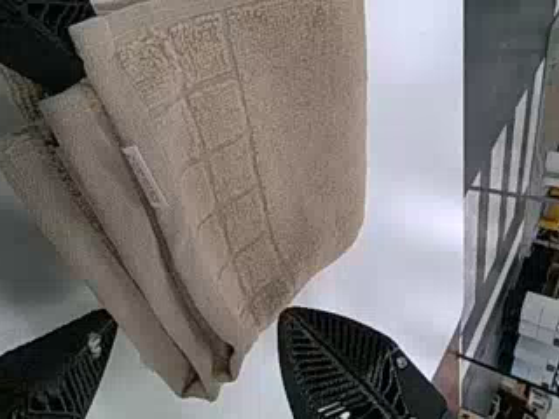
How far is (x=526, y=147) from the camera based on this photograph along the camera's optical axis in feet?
17.659

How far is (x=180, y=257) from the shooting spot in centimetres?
17.9

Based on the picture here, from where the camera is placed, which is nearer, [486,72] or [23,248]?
[23,248]

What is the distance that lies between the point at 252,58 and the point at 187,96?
0.143ft

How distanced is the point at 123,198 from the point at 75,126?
0.033 meters

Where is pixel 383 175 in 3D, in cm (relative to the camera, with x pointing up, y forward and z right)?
(3.5, 39.1, 10.7)

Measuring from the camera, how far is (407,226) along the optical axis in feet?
1.550

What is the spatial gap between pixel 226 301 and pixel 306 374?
2.35 inches

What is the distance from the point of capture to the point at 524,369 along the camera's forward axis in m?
7.539

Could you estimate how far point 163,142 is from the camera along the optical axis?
162 mm

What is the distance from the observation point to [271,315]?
23.9cm

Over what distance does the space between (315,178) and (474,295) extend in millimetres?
5384

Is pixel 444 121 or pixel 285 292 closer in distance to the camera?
pixel 285 292

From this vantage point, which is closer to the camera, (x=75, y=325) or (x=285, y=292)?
(x=75, y=325)

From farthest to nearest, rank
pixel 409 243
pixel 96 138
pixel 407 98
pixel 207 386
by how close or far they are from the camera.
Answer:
pixel 409 243 → pixel 407 98 → pixel 207 386 → pixel 96 138

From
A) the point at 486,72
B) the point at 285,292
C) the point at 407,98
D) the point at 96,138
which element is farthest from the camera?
the point at 486,72

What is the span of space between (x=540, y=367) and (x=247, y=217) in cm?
935.9

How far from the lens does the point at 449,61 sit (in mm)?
463

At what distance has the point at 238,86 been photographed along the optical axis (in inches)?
7.59

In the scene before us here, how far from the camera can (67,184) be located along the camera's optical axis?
0.149 meters

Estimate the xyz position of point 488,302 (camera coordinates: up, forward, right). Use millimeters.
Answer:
(-1408, 5719, 3138)

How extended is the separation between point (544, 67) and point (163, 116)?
257.70 inches

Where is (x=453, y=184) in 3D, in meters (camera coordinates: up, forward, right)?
(0.039, 0.581, 0.265)
